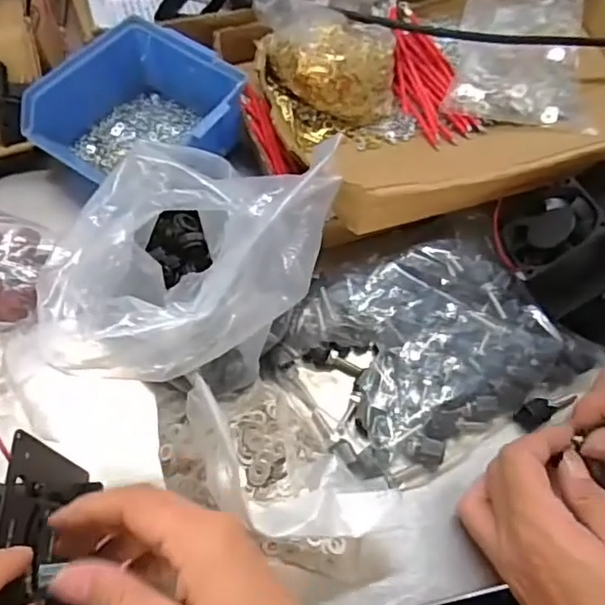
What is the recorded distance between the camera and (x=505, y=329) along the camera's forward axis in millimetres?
403

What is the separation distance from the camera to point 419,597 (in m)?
0.341

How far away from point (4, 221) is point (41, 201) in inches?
2.39

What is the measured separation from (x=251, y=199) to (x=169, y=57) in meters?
0.200

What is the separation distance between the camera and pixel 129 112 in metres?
0.515

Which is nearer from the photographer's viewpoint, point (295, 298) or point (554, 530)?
point (554, 530)

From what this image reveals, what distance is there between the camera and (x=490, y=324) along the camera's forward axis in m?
0.409

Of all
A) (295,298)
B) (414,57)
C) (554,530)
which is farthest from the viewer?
(414,57)

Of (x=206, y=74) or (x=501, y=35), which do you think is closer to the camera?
(x=206, y=74)

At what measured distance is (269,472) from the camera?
0.366 meters

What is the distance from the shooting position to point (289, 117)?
508 millimetres

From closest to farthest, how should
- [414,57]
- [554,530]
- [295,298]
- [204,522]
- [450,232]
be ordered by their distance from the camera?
[204,522] < [554,530] < [295,298] < [450,232] < [414,57]

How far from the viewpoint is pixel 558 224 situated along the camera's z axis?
41.0 centimetres

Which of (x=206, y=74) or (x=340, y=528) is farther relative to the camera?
(x=206, y=74)

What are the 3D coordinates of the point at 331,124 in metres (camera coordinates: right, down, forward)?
(0.023, -0.148, 0.510)

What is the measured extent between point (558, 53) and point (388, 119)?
0.175 meters

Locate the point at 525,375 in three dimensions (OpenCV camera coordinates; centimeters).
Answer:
(14.6, 4.8, 40.0)

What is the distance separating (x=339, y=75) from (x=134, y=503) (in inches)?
14.29

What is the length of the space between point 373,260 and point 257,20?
24.4 cm

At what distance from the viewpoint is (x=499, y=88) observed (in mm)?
518

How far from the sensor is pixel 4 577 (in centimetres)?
24.2

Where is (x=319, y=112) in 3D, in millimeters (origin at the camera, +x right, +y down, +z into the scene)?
(13, -159, 512)

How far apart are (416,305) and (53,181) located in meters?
0.306
